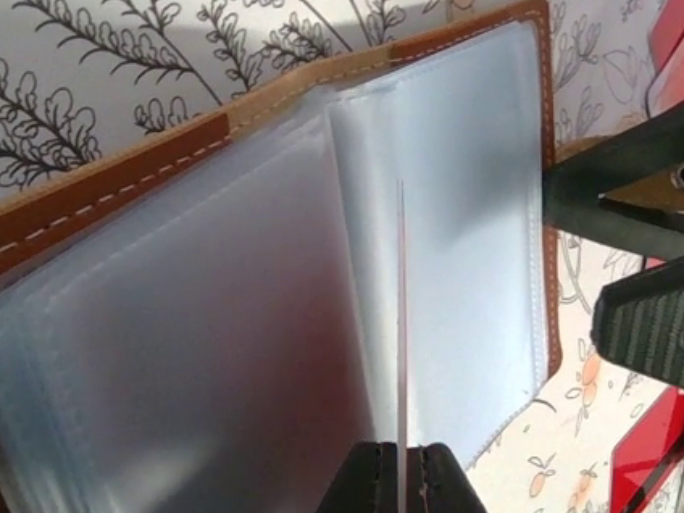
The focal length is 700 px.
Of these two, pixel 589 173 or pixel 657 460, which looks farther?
pixel 657 460

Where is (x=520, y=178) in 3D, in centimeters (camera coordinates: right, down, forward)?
(4.1, -1.8, 15.7)

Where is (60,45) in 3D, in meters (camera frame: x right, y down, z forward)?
(-0.035, -0.026, 0.088)

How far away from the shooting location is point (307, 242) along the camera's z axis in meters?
0.097

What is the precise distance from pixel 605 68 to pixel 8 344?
177 mm

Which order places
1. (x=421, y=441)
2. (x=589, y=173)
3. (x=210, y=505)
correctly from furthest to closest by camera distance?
(x=589, y=173) > (x=421, y=441) > (x=210, y=505)

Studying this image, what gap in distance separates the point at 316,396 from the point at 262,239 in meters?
0.027

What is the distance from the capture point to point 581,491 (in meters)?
0.245

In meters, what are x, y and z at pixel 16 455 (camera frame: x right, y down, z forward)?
(-0.031, 0.019, 0.069)

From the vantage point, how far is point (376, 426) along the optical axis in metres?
0.119

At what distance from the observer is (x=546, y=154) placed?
0.166 meters

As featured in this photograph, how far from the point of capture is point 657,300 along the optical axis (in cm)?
12.3

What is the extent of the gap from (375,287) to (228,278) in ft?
0.117

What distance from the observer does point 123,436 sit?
7.6 cm

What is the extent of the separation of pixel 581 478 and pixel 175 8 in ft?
0.700

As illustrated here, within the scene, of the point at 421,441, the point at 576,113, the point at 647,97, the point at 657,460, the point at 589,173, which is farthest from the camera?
the point at 657,460

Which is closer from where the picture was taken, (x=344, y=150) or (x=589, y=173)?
(x=344, y=150)

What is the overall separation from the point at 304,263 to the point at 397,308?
0.100 ft

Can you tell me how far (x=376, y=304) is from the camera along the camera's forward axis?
117mm

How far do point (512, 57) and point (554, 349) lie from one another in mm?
88

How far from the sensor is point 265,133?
9.4 cm

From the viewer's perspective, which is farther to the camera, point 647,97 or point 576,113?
point 647,97

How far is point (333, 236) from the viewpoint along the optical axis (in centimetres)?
10.2
